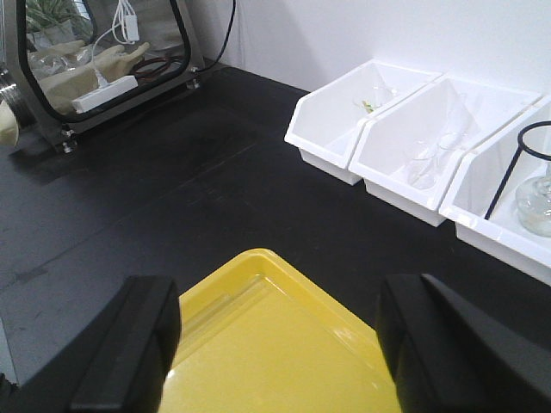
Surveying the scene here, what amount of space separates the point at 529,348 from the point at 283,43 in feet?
3.306

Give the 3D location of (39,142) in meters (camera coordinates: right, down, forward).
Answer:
(-0.615, -0.132, 1.106)

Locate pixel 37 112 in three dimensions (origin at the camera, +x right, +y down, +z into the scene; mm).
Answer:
(-533, -180, 952)

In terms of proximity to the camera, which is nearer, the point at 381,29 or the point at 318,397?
the point at 318,397

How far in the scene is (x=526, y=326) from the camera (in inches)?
18.11

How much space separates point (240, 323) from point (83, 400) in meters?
0.475

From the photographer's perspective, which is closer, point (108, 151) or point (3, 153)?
point (108, 151)

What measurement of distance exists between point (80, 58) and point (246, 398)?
1.004 m

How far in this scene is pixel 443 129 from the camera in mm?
718

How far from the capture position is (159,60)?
1311 millimetres

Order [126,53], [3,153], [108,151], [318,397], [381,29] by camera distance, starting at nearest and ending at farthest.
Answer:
1. [318,397]
2. [381,29]
3. [108,151]
4. [3,153]
5. [126,53]

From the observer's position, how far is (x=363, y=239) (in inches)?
23.88

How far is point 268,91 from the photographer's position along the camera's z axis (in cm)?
107.9

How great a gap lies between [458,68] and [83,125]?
2.681 feet

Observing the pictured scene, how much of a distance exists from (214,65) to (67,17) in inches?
16.02

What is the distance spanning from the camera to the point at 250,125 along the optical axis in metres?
0.953

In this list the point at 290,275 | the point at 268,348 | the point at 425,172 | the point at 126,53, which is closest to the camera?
the point at 268,348

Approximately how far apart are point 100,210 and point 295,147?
38.9 cm

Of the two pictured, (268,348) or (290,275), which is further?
(290,275)

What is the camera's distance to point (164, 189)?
813 millimetres

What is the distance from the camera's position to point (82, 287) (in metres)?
0.644

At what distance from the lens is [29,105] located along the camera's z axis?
3.084ft

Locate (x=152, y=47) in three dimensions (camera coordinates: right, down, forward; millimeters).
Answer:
(-383, -448, 1316)
